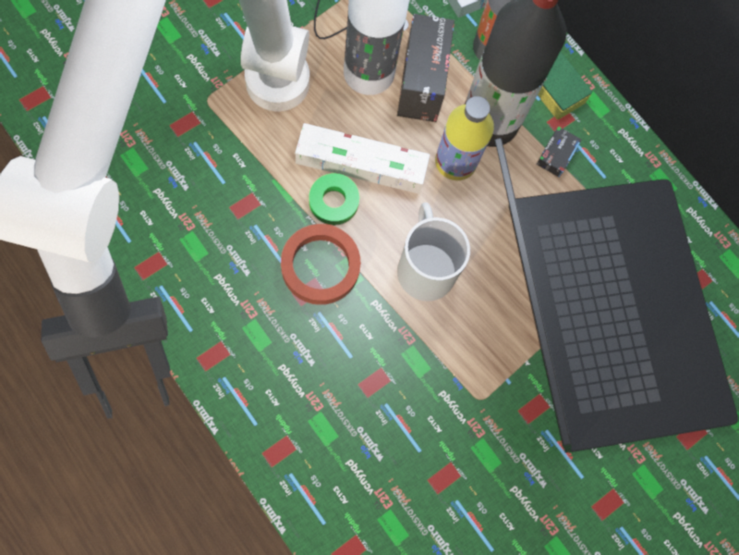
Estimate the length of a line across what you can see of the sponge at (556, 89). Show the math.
Real size ≈ 6.4 cm
Edge pixels: (542, 101), (578, 73)
Size in the image = sqrt((578 - 542)^2 + (101 - 73)^2) = 46 px
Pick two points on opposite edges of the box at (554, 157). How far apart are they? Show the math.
Real size ≈ 6.5 cm
Edge pixels: (547, 171), (569, 132)
Size in the image = sqrt((569 - 547)^2 + (171 - 132)^2) = 45 px
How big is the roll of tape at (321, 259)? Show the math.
Real size ≈ 11.1 cm
Edge pixels: (321, 224), (321, 304)
Size in the image = 304 - 224 = 80 px
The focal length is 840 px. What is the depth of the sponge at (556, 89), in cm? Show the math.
Depth = focal length * real size / size in the image = 840 * 6.4 / 46 = 116.9 cm
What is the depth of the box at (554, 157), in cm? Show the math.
Depth = focal length * real size / size in the image = 840 * 6.5 / 45 = 121.3 cm
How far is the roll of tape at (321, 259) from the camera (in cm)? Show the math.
Depth = focal length * real size / size in the image = 840 * 11.1 / 80 = 116.5 cm
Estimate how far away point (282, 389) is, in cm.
110.2
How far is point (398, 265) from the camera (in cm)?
113.9
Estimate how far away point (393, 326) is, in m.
1.14
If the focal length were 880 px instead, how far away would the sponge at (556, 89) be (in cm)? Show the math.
Depth = focal length * real size / size in the image = 880 * 6.4 / 46 = 122.4 cm
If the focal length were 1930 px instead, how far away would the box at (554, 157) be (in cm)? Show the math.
Depth = focal length * real size / size in the image = 1930 * 6.5 / 45 = 278.8 cm
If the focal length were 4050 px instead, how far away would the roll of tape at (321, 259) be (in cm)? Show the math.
Depth = focal length * real size / size in the image = 4050 * 11.1 / 80 = 561.9 cm
